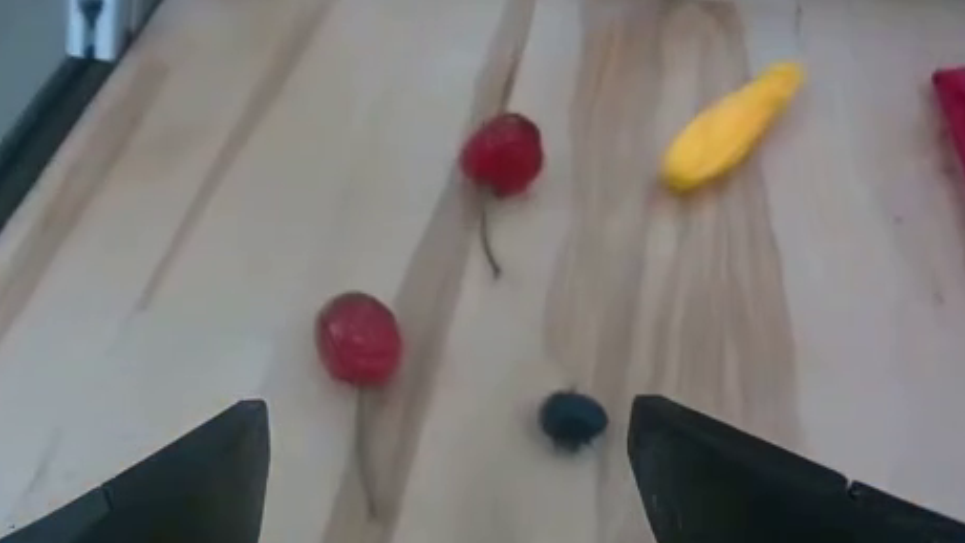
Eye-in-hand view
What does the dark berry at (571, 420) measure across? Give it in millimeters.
14
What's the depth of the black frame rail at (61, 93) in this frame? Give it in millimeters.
243
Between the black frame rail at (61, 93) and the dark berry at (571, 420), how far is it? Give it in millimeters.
208
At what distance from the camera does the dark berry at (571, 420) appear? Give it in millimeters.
159
